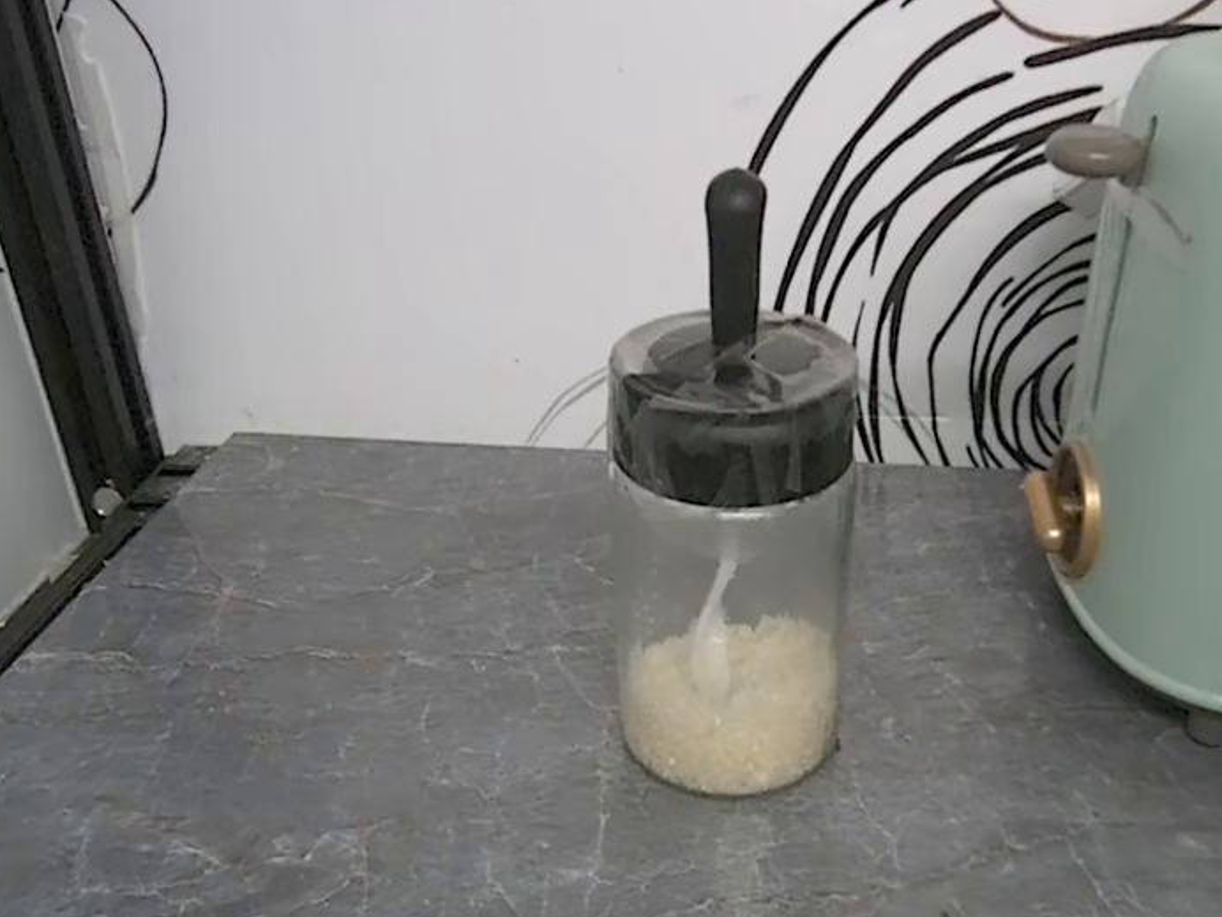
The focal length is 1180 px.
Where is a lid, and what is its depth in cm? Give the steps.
Position in the image: (731, 386)
Edges: (622, 338), (841, 338)
Size in pixels = 841 - 622 = 219 px
Real size ~ 5.4 cm
Distance = focal length * real size / size in pixels = 1180 * 5.4 / 219 = 29.1 cm
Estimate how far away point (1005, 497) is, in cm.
46.4
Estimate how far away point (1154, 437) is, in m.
0.316
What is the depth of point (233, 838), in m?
0.316
